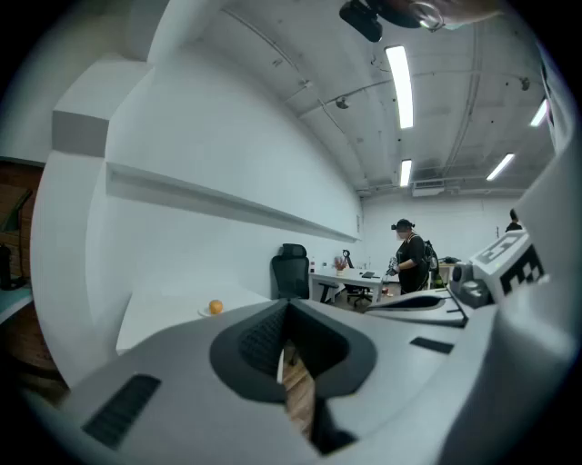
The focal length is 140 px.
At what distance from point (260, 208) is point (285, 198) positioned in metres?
0.298

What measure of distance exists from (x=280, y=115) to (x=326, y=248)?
2147 millimetres

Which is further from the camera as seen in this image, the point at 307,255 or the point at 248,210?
the point at 307,255

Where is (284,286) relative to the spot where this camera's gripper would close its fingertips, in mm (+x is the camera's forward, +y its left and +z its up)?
(1260, 81, -511)

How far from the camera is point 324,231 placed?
7.823 ft

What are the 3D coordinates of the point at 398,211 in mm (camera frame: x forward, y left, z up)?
(3792, -3515, 703)

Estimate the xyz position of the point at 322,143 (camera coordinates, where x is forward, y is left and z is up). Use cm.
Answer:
(229.1, -58.8, 169.8)

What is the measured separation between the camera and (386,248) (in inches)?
154.88

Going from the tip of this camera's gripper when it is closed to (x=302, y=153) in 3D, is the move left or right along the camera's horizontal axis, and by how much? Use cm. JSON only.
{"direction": "right", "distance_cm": 14.4}

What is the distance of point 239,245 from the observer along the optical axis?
1144 mm

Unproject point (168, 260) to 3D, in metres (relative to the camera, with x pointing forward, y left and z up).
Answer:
(0.714, 0.803, -0.182)

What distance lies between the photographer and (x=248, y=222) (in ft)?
4.018

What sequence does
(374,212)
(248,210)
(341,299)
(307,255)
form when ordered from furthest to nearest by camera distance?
(374,212) > (341,299) > (307,255) > (248,210)

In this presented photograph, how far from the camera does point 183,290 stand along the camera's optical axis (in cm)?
76.3

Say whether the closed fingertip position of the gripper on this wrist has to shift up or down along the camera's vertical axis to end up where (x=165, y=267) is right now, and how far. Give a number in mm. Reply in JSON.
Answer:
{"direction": "down", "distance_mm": 175}

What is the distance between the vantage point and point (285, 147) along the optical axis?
1438mm

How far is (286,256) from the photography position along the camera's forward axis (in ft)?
4.869

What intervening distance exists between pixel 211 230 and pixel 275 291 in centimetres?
92.8

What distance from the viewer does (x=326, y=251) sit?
2.432 meters

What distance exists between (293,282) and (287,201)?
891mm

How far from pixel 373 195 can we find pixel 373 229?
3.939 feet

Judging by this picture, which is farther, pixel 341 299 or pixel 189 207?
pixel 341 299

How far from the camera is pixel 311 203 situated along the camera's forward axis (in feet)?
5.936

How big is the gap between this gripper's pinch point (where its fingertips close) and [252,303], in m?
0.793

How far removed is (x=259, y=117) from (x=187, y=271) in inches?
60.73

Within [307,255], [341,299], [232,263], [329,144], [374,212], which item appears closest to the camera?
[232,263]

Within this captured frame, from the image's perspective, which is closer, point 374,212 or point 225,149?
point 225,149
